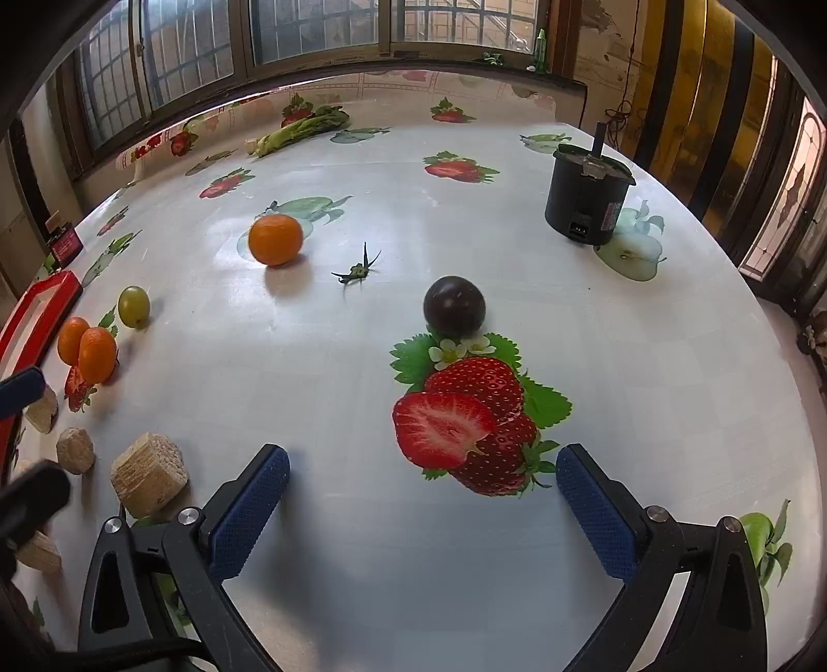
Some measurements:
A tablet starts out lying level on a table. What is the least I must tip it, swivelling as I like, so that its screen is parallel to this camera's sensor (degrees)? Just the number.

39

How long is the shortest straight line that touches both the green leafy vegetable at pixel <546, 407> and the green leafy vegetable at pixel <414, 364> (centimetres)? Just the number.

3.7

